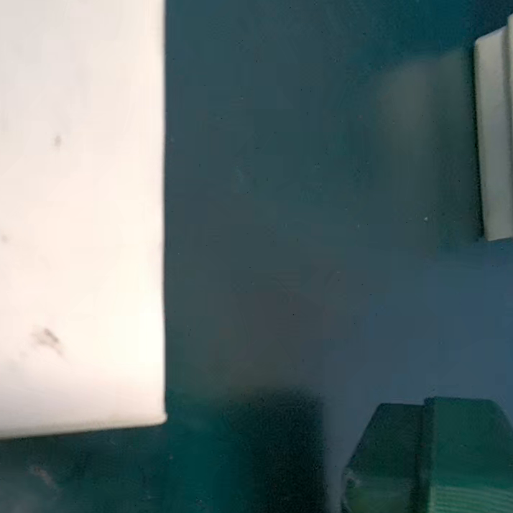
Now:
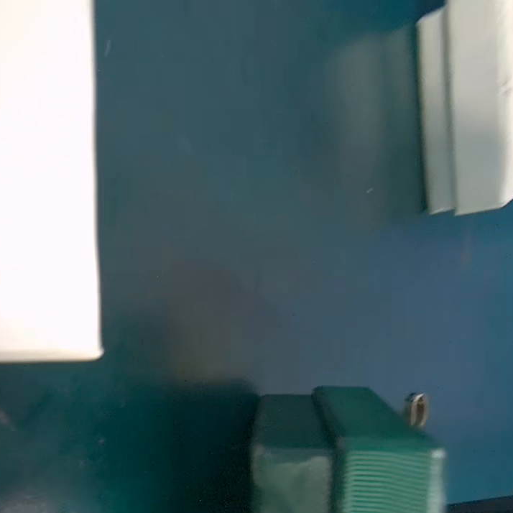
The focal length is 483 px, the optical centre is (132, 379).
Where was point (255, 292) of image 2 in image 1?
[309, 330]
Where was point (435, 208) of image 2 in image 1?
[493, 236]
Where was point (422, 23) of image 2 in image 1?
[479, 44]
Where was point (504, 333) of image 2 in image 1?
out of view
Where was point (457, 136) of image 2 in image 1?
out of view
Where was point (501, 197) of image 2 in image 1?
out of view
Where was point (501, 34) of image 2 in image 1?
out of view
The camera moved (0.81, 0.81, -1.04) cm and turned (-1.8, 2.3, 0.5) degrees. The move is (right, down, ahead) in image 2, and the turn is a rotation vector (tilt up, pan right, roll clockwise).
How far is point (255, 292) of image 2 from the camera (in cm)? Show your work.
Same point in image 1: (309, 330)
Lens distortion: small
With the camera's turn undone = (309, 330) rotated by (1.8, -2.3, -0.5) degrees = (287, 314)
Shift in x = 287 − 255 = 32 px
Pixels from centre = 287 − 132 = 155 px
Depth = (focal length × move right − pixels from centre × move ahead) / shift = (483 × 0.81 − 155 × (-1.04)) / 32 = (391.23 − (-161.2)) / 32 = 552.43 / 32 = 17.3 cm
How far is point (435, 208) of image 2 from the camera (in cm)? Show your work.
Same point in image 1: (493, 236)
Lens distortion: small, but non-square pixels can throw off triangulation
Estimated depth ≈ 24.4 cm
